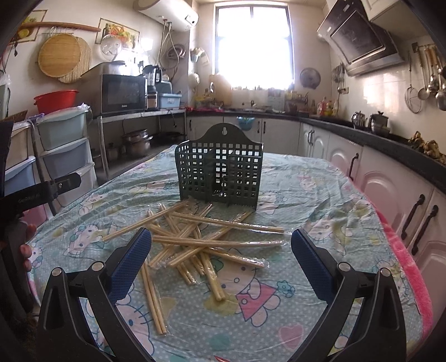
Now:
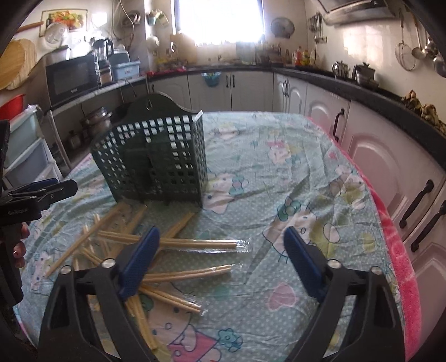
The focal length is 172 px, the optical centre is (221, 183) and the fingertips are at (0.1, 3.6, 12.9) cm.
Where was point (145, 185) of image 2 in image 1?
[214, 188]
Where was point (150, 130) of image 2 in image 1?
[221, 151]
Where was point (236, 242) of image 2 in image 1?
[284, 229]
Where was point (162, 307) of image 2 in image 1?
[231, 266]
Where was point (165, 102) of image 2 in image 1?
[237, 132]
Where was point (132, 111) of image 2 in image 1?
[209, 133]
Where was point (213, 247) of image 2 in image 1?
[268, 230]
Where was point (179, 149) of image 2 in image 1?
[244, 167]
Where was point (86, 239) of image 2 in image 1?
[153, 220]
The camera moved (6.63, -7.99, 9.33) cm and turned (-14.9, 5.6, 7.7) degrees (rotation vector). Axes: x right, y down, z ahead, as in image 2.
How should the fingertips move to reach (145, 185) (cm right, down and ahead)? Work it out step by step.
Same point in image 1: (214, 188)
Lens distortion: too large to triangulate
Depth by eye ≈ 25.1 cm
Right of the camera ≈ -12.0 cm
Down from the camera ≈ 0.3 cm
Offset = (right, down, depth) - fingertips = (-12.0, 0.3, 25.1) - (0.1, 3.6, 12.9) = (-12.1, -3.3, 12.2) cm
Between the fingers? no
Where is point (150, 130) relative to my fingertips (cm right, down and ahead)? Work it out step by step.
Same point in image 1: (221, 151)
Lens distortion: too large to triangulate
Depth by eye ≈ 26.2 cm
Right of the camera ≈ -12.0 cm
Down from the camera ≈ -8.8 cm
Offset = (right, down, depth) - fingertips = (-12.0, -8.8, 26.2) - (0.1, 3.6, 12.9) = (-12.1, -12.4, 13.3) cm
Between the fingers? no
